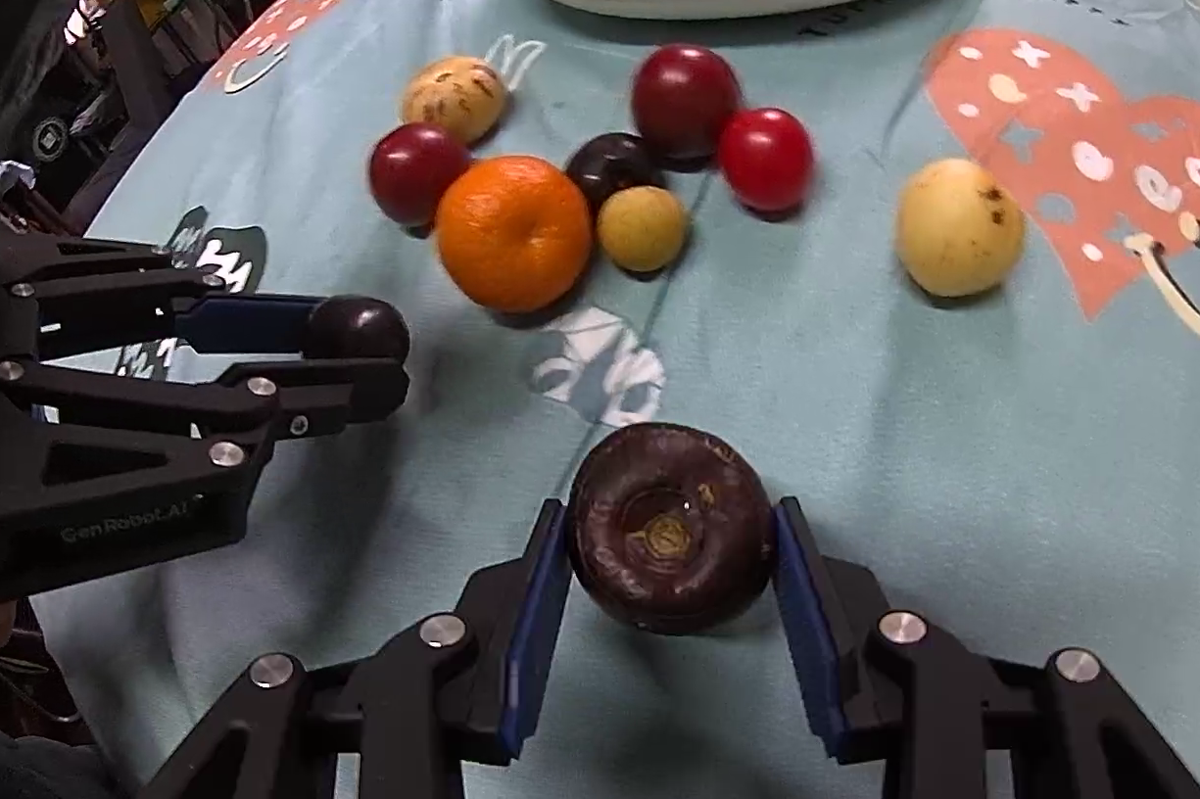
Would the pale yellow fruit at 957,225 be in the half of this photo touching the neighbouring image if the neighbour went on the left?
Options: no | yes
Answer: no
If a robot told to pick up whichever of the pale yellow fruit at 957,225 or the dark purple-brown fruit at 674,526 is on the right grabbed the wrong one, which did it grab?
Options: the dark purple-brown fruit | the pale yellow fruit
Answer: the dark purple-brown fruit
